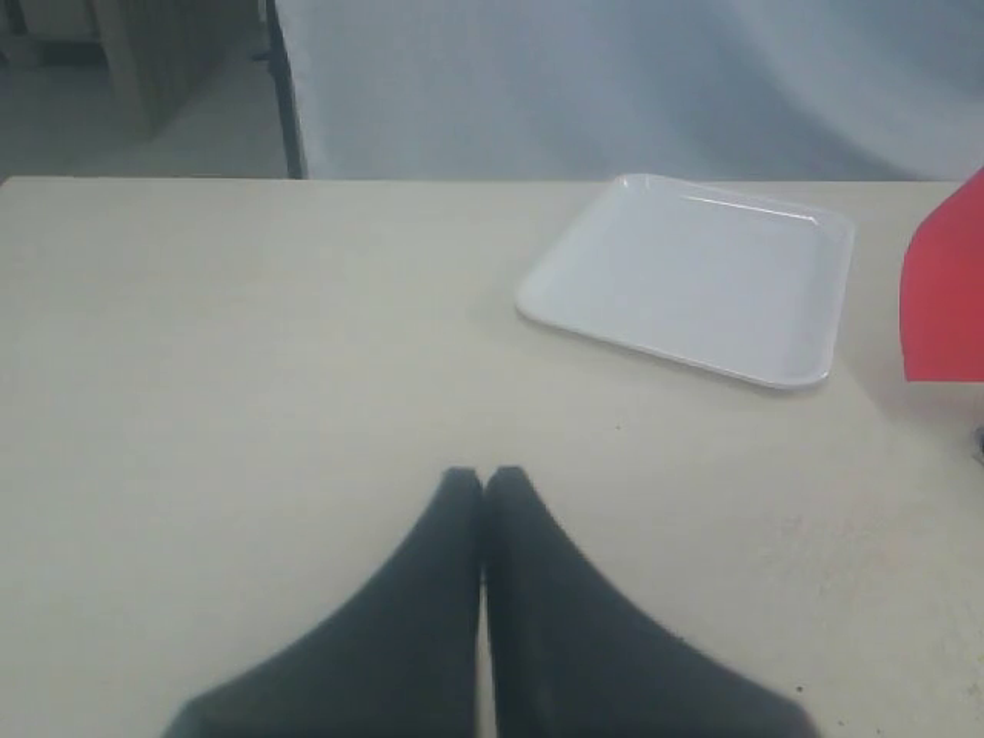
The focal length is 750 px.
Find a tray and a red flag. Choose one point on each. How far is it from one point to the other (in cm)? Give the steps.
Tray: at (691, 275), depth ≈ 53.1 cm
Red flag: at (950, 302), depth ≈ 38.4 cm
Gap across the image ≈ 9.4 cm
Depth gap = 53.1 - 38.4 = 14.7 cm
Distance = √(gap across the image² + depth gap²) = √(9.4² + 14.7²) = 17.4 cm
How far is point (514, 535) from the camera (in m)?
0.091
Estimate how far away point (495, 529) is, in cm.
9.3
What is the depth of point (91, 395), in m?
0.424
